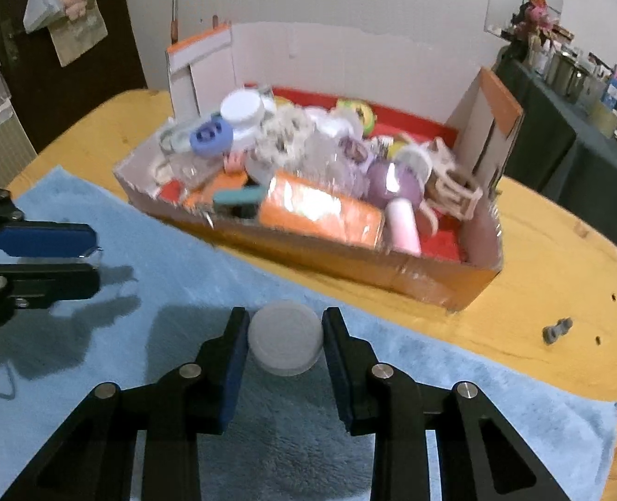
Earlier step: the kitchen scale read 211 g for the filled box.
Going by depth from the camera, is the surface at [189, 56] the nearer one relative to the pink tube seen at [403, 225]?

No

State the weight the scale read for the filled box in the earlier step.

The scale read 211 g.

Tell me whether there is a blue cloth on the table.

Yes, there is a blue cloth on the table.

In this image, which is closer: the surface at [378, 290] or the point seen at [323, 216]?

The point seen at [323, 216]

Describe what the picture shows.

A black two-fingered gripper is around a round white object above a blue cloth on a wooden table, with an open cardboard box full of small colourful items behind it.

